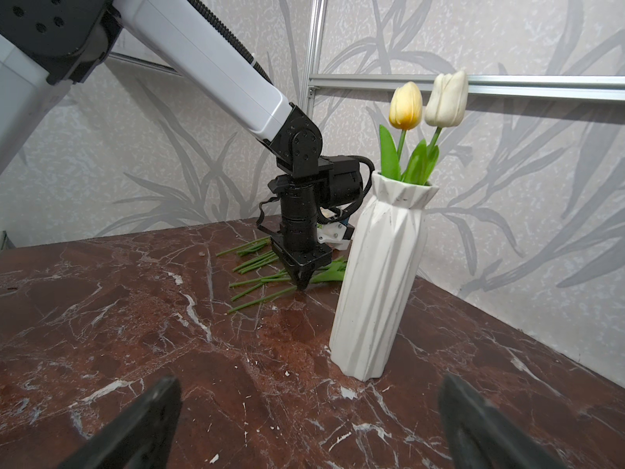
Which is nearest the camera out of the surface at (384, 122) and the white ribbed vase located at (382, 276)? the white ribbed vase located at (382, 276)
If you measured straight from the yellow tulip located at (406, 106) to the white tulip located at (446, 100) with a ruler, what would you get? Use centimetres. roughly 5.4 centimetres
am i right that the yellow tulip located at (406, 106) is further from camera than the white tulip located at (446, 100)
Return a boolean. true
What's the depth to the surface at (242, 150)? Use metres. roughly 0.792 metres
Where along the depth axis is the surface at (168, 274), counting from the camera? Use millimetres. roughly 478 millimetres
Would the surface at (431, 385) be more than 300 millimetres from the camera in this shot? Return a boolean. true
